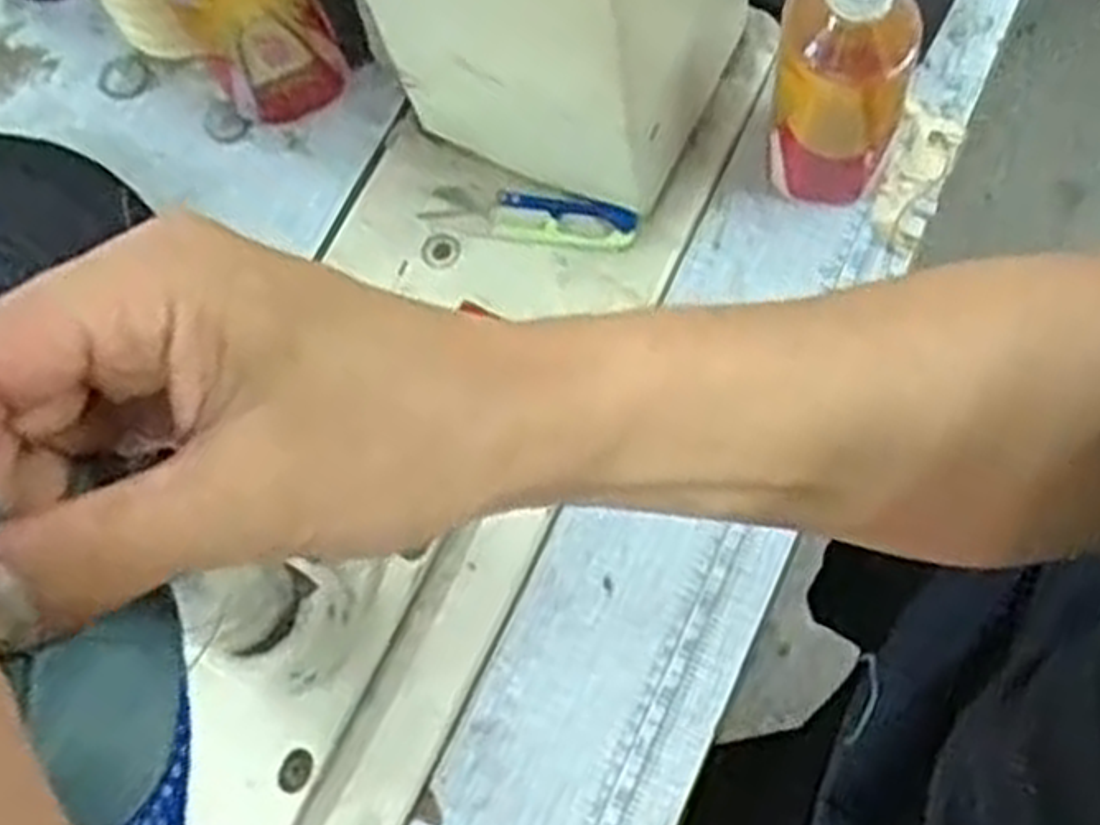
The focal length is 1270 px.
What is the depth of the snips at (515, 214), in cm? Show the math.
Edges: (429, 204), (638, 230)
True size ≈ 11.5 cm
Apparent size = √((638 − 429)² + (230 − 204)²) = 211 px
Distance = focal length × true size ÷ apparent size = 1270 × 11.5 ÷ 211 = 69.2 cm
